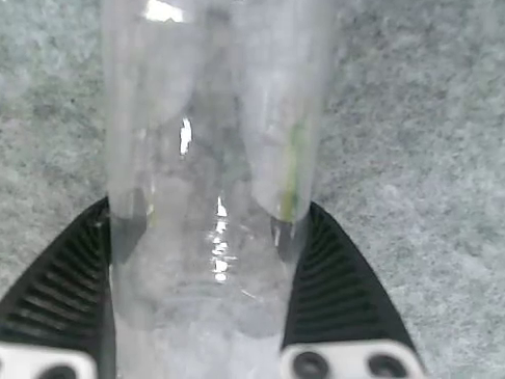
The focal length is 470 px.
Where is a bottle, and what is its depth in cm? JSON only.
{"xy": [218, 25], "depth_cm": 10.1}
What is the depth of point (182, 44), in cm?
10.2
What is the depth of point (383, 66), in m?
0.114
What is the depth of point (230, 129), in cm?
11.0
